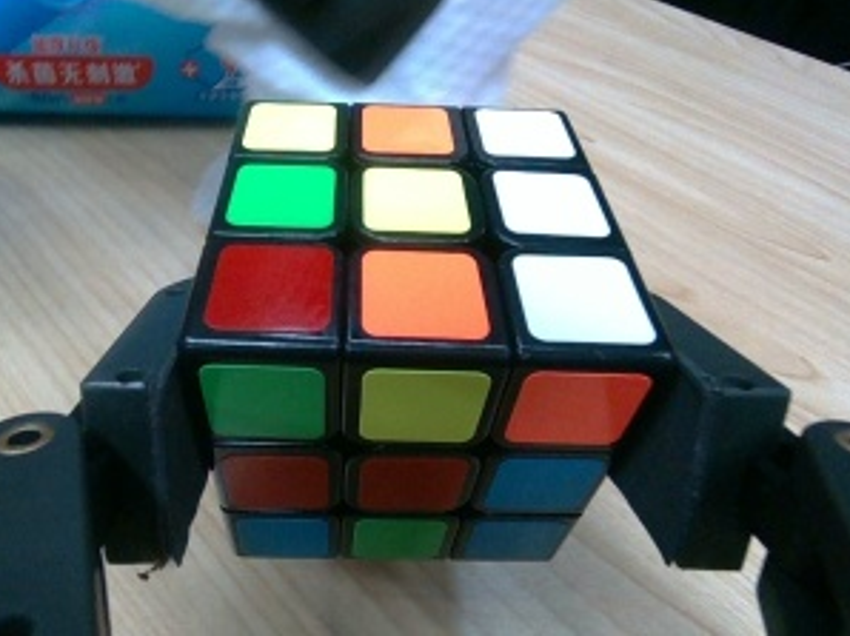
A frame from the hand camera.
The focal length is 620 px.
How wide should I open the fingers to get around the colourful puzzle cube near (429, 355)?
About 5.5 cm.
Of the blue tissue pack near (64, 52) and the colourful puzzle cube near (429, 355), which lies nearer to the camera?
The colourful puzzle cube is closest.
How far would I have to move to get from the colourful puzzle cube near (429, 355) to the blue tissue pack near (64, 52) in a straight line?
Looks like 21.1 cm.
